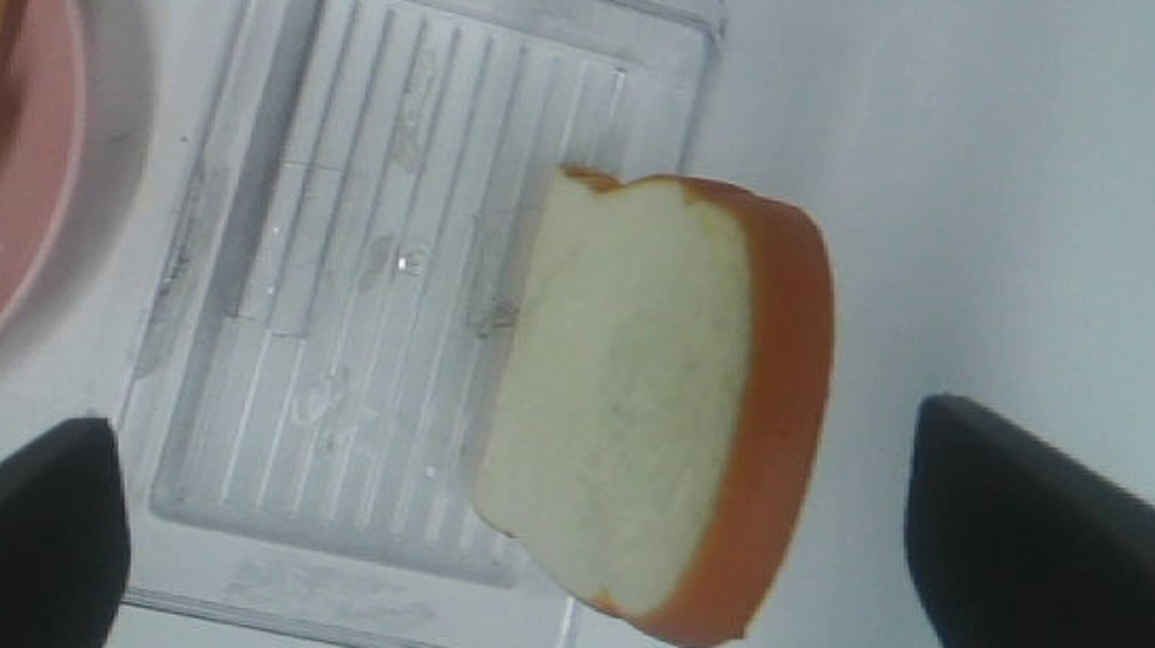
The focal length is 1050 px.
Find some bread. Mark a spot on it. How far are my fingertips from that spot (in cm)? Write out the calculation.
Where the fingertips would meet: at (510, 479), depth ≈ 12.0 cm
Bread: at (651, 444), depth ≈ 23.1 cm
Ahead = object depth − fingertip depth = 23.1 − 12.0 = 11.1 cm
Right of the fingertips ≈ 3.1 cm
Down from the fingertips ≈ 2.1 cm
Straight-line distance = √(ahead² + right² + down²) = √(11.1² + 3.1² + 2.1²) = 11.7 cm
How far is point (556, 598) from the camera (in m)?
0.33
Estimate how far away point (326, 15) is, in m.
0.33
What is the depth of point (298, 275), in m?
0.32
